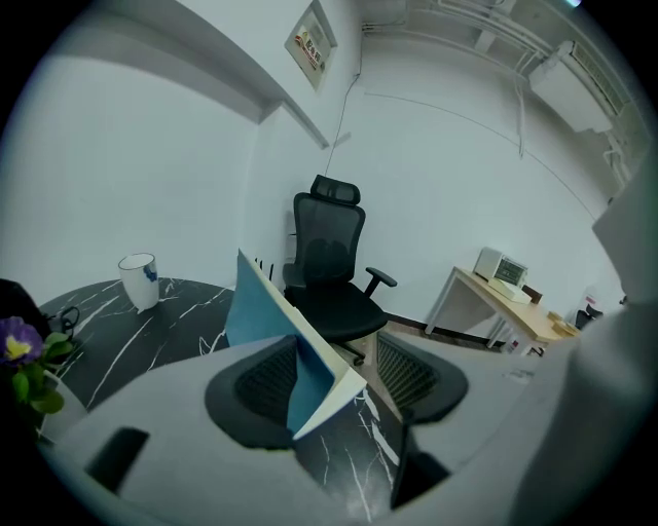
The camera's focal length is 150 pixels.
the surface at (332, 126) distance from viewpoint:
102.8 centimeters
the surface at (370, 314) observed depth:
83.2 centimeters
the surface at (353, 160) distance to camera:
119.7 centimeters
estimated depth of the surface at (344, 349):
99.9 centimeters
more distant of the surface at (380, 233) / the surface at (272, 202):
the surface at (380, 233)
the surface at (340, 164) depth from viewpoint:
123.1 centimeters
